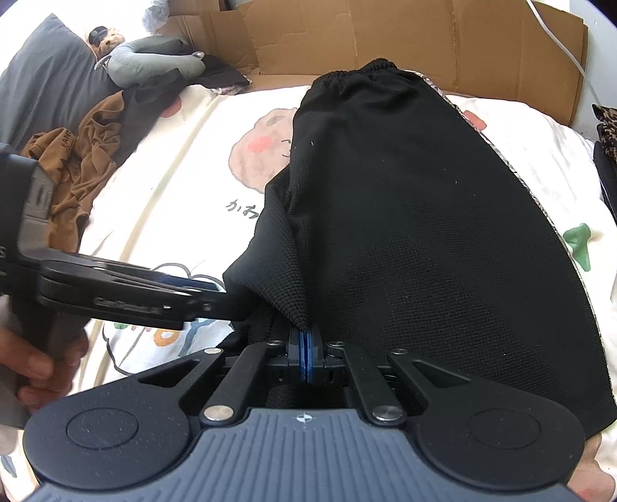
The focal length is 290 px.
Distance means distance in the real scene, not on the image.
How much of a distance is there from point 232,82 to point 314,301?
0.619m

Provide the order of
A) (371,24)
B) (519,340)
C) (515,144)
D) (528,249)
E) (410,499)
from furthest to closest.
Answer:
(371,24)
(515,144)
(528,249)
(519,340)
(410,499)

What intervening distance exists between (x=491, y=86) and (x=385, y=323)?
0.471 meters

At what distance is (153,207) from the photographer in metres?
0.357

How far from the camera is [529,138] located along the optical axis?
278 millimetres

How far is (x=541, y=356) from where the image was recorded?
14.9 centimetres

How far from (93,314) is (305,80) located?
0.637m

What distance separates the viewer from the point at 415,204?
0.247 meters

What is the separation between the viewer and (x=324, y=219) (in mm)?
259

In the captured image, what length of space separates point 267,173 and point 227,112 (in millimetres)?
242

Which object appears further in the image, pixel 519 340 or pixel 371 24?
pixel 371 24

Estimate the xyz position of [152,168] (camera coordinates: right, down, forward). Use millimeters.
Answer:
(-261, -158, 417)

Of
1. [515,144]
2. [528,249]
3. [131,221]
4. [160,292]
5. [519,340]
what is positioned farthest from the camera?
[131,221]

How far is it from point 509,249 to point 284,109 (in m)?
0.398

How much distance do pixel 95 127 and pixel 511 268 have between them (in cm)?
71.8

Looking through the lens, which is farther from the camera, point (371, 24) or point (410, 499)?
point (371, 24)

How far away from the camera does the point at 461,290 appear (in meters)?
0.194

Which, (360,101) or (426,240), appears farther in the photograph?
(360,101)

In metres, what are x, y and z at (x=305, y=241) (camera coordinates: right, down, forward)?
(-0.002, -0.017, 0.239)

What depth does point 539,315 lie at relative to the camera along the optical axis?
0.166 m

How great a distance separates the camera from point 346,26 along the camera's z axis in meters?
0.428

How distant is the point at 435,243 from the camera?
0.721 feet

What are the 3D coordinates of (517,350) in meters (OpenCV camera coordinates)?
(0.152, 0.063, 0.159)
